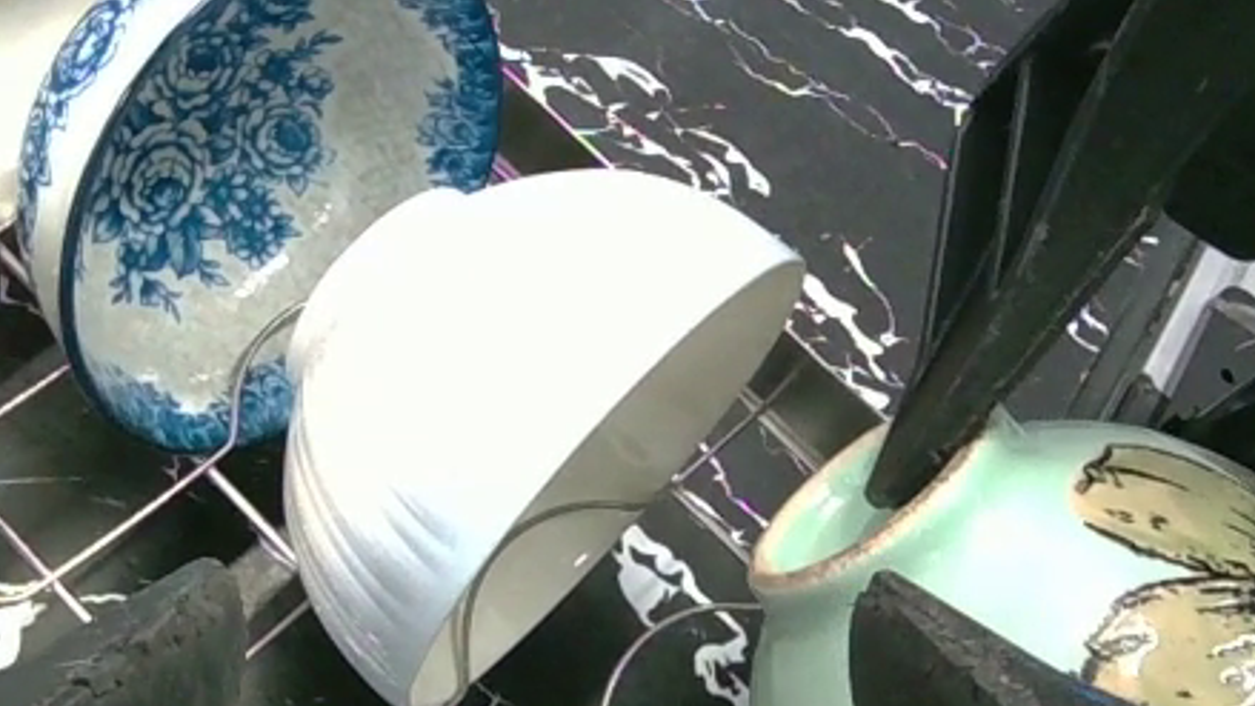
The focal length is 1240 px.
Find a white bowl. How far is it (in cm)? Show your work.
Location: (541, 324)
Opposite edges: (303, 587), (678, 186)
Size in pixels = sqrt((678 - 303)^2 + (587 - 186)^2) = 549 px
Physical size ≈ 9.6 cm
Depth = focal length * physical size / size in pixels = 1240 * 9.6 / 549 = 21.7 cm
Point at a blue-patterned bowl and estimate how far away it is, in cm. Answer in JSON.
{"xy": [273, 87], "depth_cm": 28.8}
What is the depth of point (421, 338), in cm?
20.8
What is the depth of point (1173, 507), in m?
0.18
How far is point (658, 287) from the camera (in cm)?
20.4
